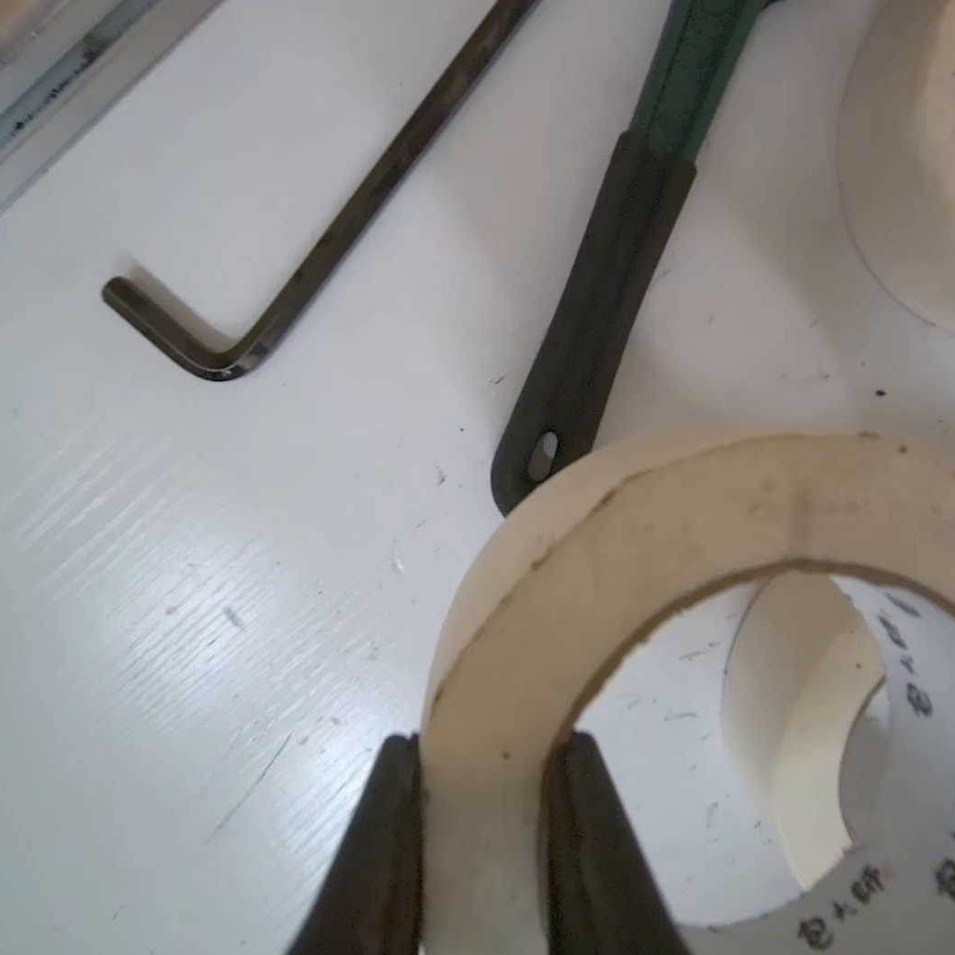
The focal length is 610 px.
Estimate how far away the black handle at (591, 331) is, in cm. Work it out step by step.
Real span ≈ 2.2 cm
Edge pixels: (554, 316), (624, 344)
Apparent span = √((624 − 554)² + (344 − 316)²) = 75 px
Distance from the camera = focal length × real span / apparent span = 610 × 2.2 / 75 = 17.9 cm
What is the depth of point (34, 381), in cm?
18.0
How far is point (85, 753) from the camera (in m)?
0.19
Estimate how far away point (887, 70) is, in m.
0.16
